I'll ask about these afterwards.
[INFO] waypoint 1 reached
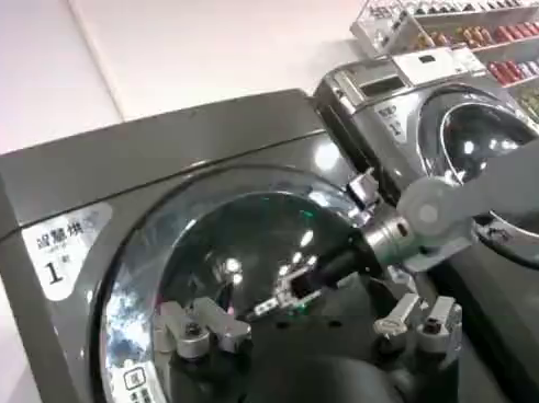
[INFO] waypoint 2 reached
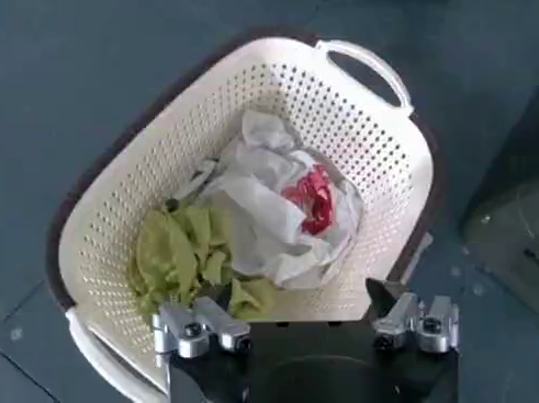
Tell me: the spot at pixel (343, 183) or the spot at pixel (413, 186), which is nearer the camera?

the spot at pixel (413, 186)

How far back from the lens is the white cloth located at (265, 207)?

51.6 centimetres

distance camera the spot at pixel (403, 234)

42.6 centimetres

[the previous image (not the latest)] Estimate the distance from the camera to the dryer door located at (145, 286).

53.0 centimetres

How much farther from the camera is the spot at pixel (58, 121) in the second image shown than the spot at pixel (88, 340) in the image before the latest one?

11.7 centimetres

